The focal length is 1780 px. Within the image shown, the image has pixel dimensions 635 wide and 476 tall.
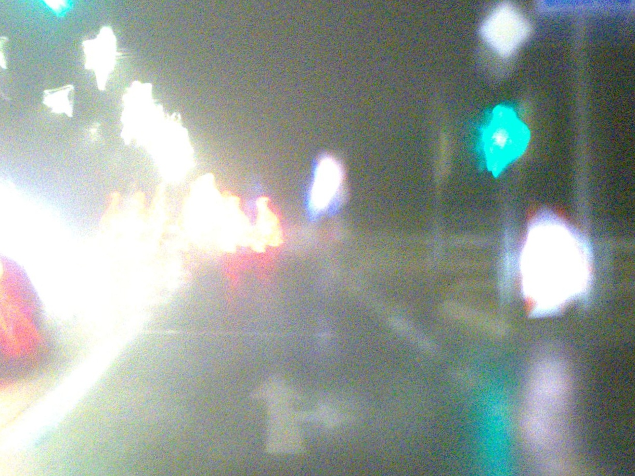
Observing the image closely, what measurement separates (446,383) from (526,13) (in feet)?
42.8

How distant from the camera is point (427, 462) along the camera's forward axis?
1036cm

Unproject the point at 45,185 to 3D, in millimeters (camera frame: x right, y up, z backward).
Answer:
(-1309, 252, -8558)

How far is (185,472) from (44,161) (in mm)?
2024

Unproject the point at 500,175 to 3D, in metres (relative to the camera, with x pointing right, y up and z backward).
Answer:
(2.40, 0.81, -23.38)

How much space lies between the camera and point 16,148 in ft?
28.5

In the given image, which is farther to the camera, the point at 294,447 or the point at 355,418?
the point at 355,418

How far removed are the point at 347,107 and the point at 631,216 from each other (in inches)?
1645

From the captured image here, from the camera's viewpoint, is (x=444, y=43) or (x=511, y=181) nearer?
(x=511, y=181)

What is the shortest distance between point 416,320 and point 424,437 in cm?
1218

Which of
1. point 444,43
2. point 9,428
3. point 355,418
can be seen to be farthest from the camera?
point 444,43

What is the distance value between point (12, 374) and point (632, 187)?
1081cm

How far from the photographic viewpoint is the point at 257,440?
433 inches

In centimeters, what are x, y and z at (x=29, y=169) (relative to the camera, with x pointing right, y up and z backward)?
(-142, 34, -877)

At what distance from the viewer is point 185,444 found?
1066 centimetres

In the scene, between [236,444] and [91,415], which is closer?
[236,444]

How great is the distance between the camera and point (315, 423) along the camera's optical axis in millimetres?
12309

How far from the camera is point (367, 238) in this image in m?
64.5

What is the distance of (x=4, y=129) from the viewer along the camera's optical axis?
343 inches

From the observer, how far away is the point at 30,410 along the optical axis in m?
12.4

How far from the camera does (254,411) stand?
12.6m

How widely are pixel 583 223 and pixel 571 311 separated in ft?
3.81

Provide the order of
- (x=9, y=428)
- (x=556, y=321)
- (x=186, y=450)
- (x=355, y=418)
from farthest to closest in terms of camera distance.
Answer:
(x=556, y=321), (x=355, y=418), (x=9, y=428), (x=186, y=450)
